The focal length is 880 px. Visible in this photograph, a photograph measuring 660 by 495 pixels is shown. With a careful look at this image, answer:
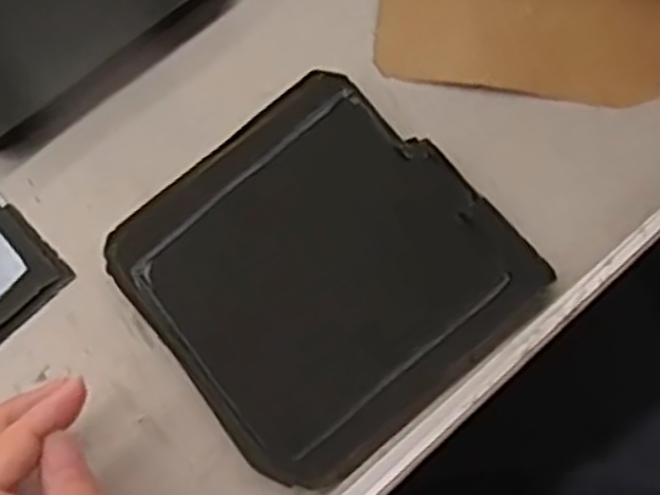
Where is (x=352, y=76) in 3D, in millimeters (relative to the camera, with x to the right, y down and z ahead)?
(9, -74, 379)

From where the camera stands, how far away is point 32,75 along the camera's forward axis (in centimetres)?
37.3

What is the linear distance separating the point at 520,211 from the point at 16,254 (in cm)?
21.3

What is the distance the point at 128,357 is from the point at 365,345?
0.322ft

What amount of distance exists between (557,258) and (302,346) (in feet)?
0.370

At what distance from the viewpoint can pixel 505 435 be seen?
0.511 m

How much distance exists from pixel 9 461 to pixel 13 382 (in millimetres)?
70

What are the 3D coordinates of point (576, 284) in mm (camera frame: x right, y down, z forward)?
(103, 15, 373)

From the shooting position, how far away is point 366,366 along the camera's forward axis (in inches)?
14.00

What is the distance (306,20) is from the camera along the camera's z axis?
0.388m

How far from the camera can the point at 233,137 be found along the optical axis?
0.380m

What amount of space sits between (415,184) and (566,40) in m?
0.098

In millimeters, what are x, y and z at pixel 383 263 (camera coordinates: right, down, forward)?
(22, 6, 364)

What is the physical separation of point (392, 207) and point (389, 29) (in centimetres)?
8.4

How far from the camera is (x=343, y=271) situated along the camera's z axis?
1.199 feet

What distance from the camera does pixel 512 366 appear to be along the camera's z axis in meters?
0.370

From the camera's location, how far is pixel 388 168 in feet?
1.215

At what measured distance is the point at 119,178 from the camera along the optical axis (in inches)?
14.90
